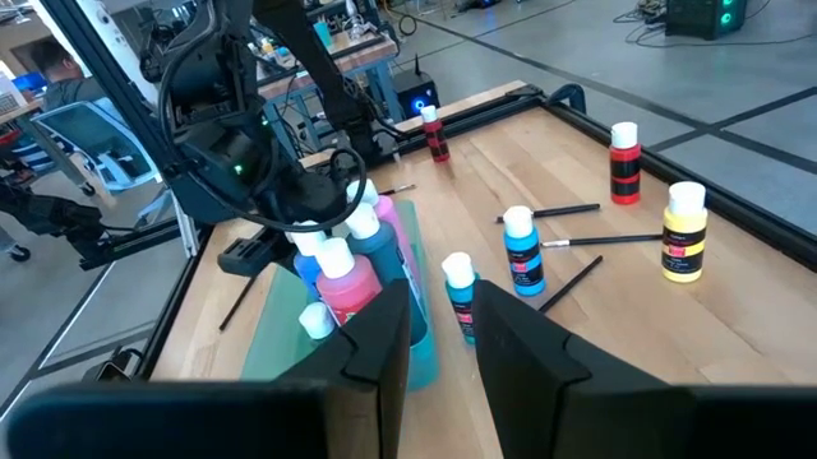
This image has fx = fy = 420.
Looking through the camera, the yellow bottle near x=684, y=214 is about 0.363 metres away.
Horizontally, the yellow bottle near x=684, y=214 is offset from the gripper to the right.
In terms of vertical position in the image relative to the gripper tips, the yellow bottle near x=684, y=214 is further up.
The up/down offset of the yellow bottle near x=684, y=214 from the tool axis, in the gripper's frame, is 0.062 metres down.
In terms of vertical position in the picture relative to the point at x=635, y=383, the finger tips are further up.
